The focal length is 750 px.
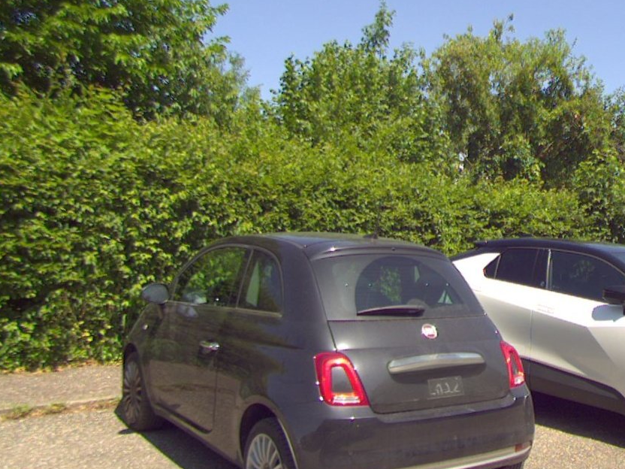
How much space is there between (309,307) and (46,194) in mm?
4786

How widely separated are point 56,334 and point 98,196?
4.57 feet

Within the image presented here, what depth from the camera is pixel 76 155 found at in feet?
27.2

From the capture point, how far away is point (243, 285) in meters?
4.48

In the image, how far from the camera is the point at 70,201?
7889 mm

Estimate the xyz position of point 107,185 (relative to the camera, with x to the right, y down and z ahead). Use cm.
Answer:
(-205, -48, 810)

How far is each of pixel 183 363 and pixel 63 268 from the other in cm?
345

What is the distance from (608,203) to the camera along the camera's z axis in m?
12.3

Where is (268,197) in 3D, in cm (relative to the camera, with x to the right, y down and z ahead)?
(-48, -42, 896)

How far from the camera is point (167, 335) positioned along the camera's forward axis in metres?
5.20

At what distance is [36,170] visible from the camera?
7.82 metres

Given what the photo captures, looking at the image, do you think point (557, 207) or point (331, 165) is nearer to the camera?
point (331, 165)

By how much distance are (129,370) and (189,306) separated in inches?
37.2

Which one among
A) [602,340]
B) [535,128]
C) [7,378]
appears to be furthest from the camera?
[535,128]

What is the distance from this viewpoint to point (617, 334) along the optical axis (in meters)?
5.45

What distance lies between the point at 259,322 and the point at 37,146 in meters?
4.92

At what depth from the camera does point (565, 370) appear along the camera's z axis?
5.80 metres

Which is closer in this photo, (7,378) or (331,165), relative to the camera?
(7,378)

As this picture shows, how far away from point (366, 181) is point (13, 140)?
159 inches

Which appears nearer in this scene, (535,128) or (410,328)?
(410,328)

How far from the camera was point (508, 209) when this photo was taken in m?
11.2

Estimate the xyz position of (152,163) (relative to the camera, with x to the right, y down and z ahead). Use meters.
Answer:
(-1.67, -0.72, 8.40)

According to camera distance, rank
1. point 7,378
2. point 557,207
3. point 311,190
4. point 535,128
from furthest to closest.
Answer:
point 535,128 > point 557,207 > point 311,190 > point 7,378
